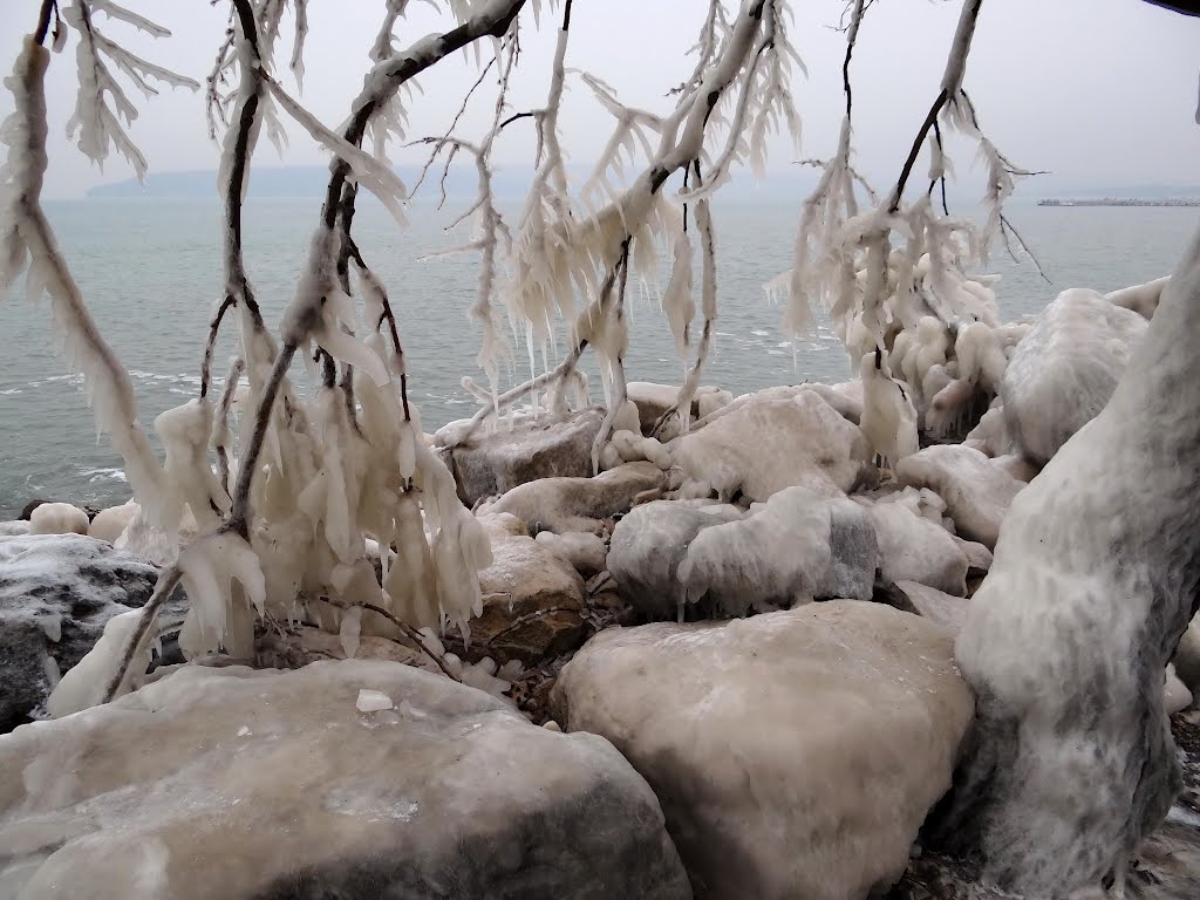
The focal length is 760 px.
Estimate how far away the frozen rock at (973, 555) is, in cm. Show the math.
Edge pixels: (957, 535), (977, 575)
Actual size ≈ 17.2 cm
Size in the image = √((977 - 957)² + (575 - 535)²) = 45 px
Distance = focal length · actual size / size in the image = 760 · 17.2 / 45 = 290.5 cm
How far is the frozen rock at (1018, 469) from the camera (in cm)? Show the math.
Edge pixels: (994, 457), (1029, 482)
Actual size ≈ 20.5 cm
Size in the image = √((1029 - 994)² + (482 - 457)²) = 43 px
Distance = focal length · actual size / size in the image = 760 · 20.5 / 43 = 362.3 cm
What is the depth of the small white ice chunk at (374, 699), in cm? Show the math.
Edge pixels: (355, 704), (393, 704)
Actual size ≈ 7.6 cm
Size in the image = 393 - 355 = 38 px
Distance = focal length · actual size / size in the image = 760 · 7.6 / 38 = 152.0 cm
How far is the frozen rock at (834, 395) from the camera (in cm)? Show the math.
Edge pixels: (804, 385), (862, 385)
Actual size ≈ 34.1 cm
Size in the image = 862 - 804 = 58 px
Distance = focal length · actual size / size in the image = 760 · 34.1 / 58 = 446.8 cm
